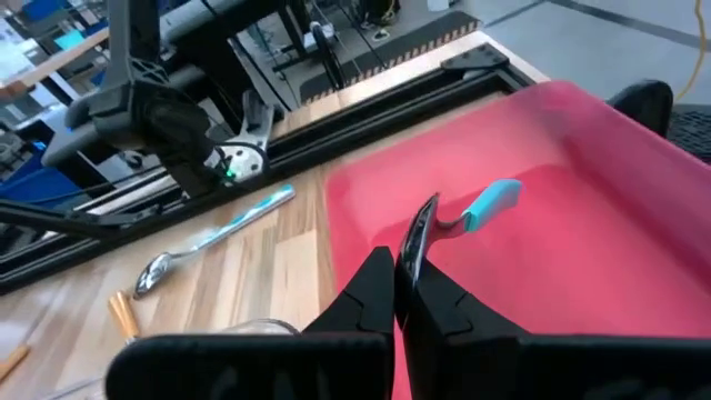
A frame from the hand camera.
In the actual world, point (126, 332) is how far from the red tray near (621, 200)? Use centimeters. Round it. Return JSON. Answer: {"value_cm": 43}
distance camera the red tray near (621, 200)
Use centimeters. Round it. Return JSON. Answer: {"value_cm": 23}
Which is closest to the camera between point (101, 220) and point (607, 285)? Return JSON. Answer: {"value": "point (607, 285)"}
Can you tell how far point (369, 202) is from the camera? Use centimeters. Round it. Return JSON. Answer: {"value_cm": 29}
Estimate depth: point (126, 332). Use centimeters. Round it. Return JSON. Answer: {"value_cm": 34}
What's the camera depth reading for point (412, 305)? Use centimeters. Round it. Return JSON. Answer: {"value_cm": 8}
